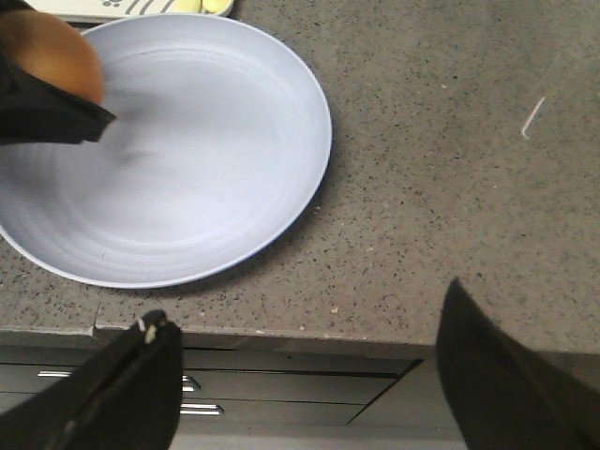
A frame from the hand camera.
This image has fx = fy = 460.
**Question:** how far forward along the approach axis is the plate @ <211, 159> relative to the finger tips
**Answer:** 0.223 metres

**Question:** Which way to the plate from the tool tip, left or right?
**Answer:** Left

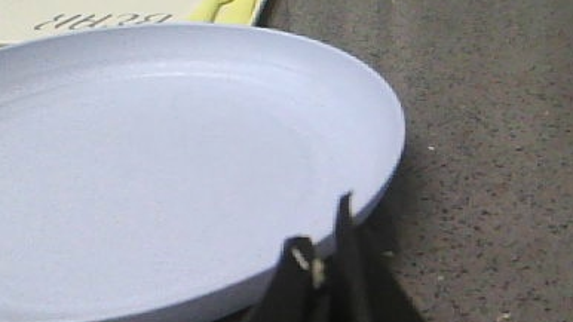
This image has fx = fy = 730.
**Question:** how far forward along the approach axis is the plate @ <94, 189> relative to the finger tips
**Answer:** 0.165 metres

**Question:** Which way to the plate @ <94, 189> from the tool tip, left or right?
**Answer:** Left

